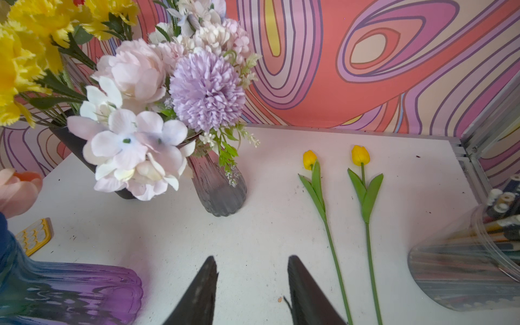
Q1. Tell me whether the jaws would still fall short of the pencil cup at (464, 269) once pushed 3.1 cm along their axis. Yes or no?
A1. yes

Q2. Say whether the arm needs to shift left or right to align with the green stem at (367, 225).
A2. Going by the photo, right.

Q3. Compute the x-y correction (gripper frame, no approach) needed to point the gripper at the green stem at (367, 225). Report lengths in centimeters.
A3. Move the gripper 21.4 cm to the right and 16.0 cm down.

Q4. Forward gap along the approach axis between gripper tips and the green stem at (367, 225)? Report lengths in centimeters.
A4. Looks like 19.2 cm.

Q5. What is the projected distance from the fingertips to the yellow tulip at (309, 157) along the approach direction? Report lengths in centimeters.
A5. It's 33.0 cm.

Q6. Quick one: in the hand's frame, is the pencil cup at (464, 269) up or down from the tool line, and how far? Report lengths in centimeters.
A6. The gripper's vertical error to the pencil cup at (464, 269), expressed in its own frame, is 10.2 cm down.

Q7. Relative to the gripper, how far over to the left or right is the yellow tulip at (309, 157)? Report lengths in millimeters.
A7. 136 mm to the right.

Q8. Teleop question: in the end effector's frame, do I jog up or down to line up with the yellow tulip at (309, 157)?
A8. It's down.

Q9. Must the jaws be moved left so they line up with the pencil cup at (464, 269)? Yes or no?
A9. no

